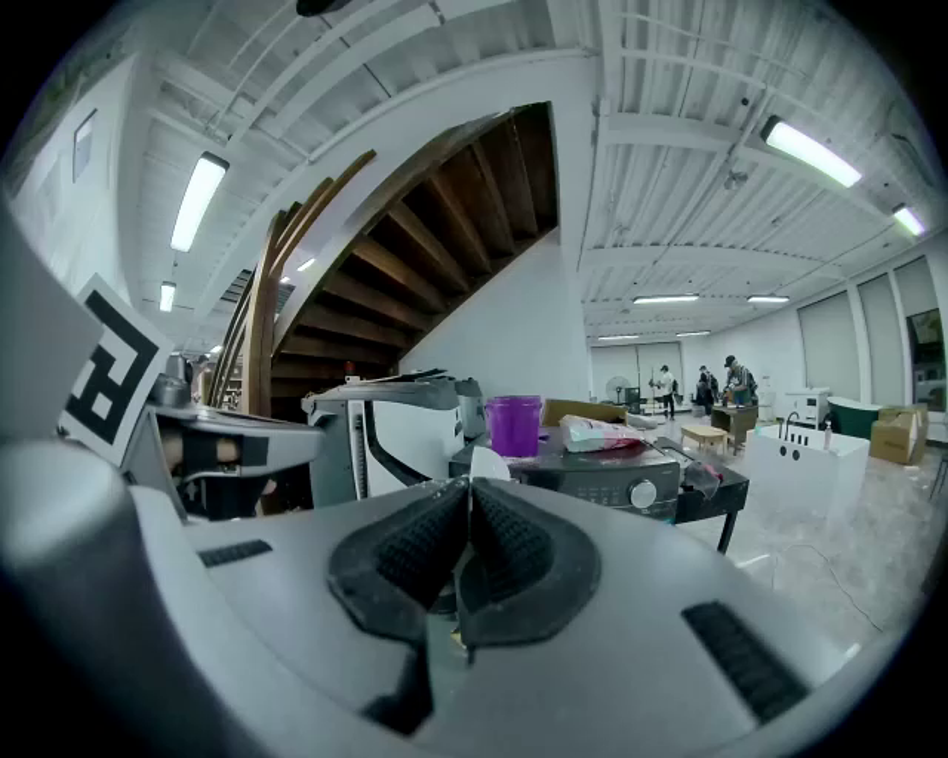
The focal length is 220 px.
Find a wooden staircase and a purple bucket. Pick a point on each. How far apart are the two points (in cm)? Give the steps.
Wooden staircase: pixel (430, 222), depth ~ 127.0 cm
Purple bucket: pixel (514, 425), depth ~ 59.1 cm
Difference across the image ~ 115.6 cm
Depth difference = 127.0 - 59.1 = 67.9 cm
Distance = sqrt(difference across the image**2 + depth difference**2) = sqrt(115.6**2 + 67.9**2) = 134.1 cm
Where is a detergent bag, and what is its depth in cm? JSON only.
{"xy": [600, 434], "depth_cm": 56.7}
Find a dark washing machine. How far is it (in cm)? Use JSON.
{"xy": [611, 477], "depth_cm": 43.0}
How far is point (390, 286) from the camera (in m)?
1.467
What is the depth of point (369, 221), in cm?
91.1
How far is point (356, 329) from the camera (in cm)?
157.9
